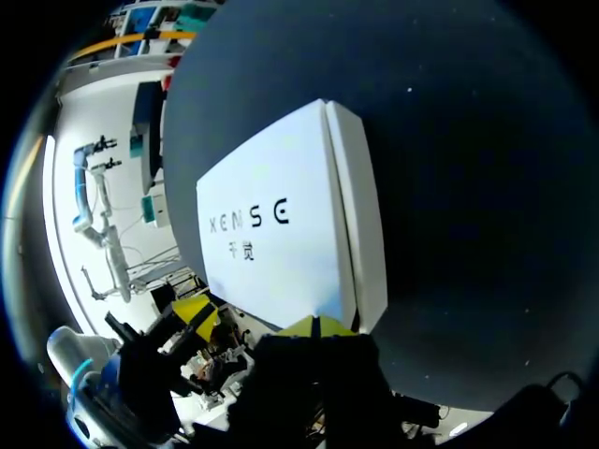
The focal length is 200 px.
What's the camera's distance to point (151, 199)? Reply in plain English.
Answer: Measured from the camera, point (151, 199) is 189.8 centimeters away.
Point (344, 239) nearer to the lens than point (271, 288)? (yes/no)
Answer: yes
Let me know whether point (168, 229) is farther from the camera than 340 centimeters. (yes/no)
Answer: no
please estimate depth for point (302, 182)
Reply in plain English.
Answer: Relative to the camera, point (302, 182) sits at a depth of 9.8 centimeters.
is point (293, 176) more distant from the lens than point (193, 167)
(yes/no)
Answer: no
